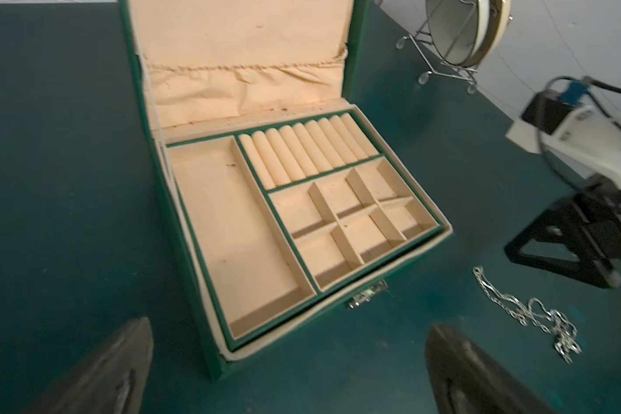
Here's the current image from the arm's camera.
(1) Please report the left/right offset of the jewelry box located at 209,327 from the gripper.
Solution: Left 4.8 cm
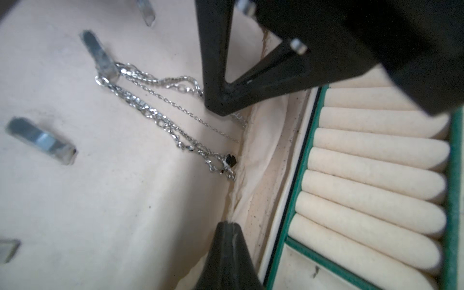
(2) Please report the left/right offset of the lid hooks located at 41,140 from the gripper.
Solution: Left 8.5 cm
